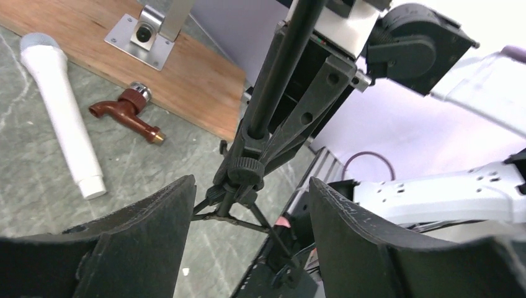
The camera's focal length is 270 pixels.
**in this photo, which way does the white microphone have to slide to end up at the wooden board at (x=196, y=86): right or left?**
right

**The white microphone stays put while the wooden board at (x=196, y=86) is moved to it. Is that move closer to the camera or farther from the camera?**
closer

